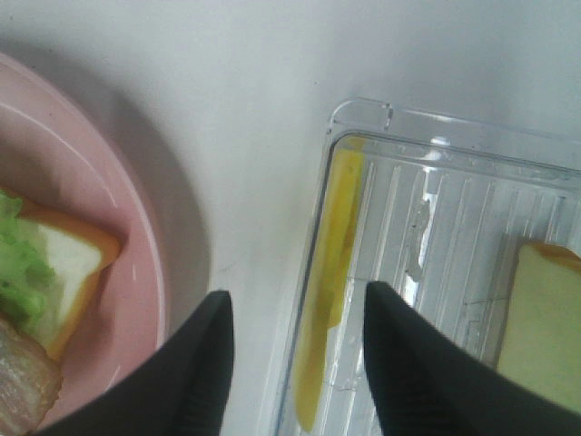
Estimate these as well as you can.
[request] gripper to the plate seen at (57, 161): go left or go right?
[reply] left
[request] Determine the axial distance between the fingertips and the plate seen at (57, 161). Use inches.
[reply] 3.5
